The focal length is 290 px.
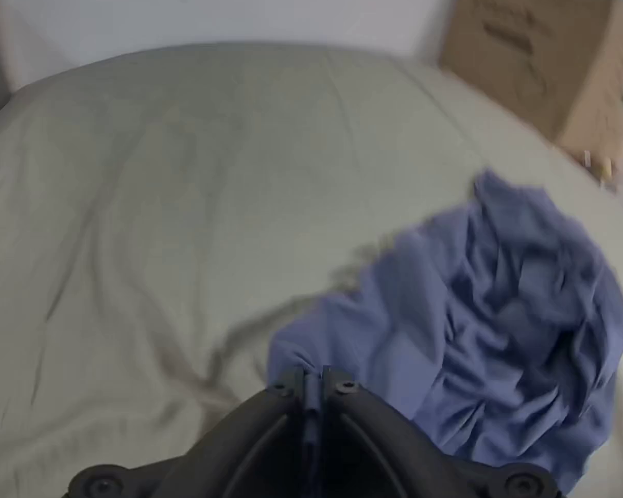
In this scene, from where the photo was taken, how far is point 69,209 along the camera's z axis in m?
0.22

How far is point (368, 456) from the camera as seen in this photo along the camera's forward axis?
6.0 cm

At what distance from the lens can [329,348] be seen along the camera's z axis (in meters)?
0.15

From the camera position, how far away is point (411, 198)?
28.5 centimetres

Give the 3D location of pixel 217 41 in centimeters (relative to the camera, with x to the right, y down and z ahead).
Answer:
(-28.2, -62.5, 70.8)

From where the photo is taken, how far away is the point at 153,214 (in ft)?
0.74

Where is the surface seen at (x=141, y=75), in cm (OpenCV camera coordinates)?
(-36.8, -37.6, 49.3)

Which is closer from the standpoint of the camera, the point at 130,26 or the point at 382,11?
the point at 130,26

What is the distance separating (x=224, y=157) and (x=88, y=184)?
153mm

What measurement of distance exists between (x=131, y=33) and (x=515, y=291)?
3.401 ft

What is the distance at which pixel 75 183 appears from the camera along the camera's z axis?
0.804 feet

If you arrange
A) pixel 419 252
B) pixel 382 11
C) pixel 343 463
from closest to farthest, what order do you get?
pixel 343 463, pixel 419 252, pixel 382 11

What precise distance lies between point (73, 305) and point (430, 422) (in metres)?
0.24

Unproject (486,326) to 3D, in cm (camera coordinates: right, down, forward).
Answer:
(12.1, 5.4, 17.5)

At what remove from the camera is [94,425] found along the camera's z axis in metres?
0.12

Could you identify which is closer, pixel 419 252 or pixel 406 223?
pixel 419 252

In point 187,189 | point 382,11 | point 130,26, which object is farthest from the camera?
point 382,11

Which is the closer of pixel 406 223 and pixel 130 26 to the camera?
pixel 406 223

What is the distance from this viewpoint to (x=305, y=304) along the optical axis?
19.1cm

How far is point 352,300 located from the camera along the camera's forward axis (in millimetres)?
178

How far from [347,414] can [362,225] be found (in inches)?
7.50

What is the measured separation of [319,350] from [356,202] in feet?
0.52

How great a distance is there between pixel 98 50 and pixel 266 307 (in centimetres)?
96.6
